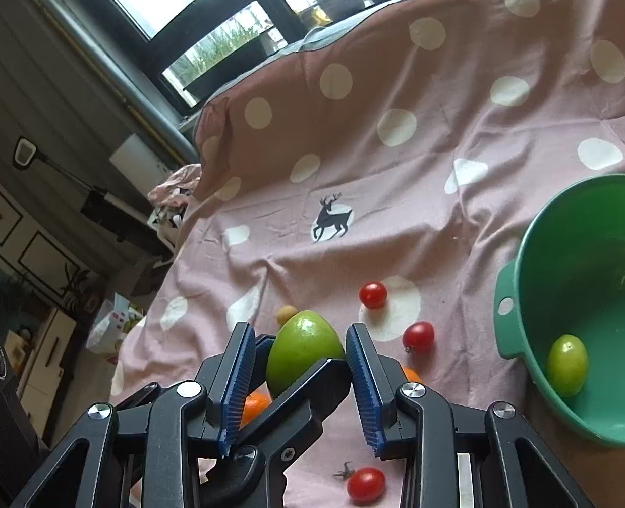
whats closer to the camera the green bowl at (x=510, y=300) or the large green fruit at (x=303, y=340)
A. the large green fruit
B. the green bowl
A
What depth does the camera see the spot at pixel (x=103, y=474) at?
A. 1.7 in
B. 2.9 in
A
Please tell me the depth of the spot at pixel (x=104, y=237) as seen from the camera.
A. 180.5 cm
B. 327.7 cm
A
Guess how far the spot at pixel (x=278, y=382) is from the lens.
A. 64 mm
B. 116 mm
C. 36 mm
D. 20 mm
B
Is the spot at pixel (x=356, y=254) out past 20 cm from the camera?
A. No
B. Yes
B
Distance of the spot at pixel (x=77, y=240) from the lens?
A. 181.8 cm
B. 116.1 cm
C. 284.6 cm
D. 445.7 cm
A
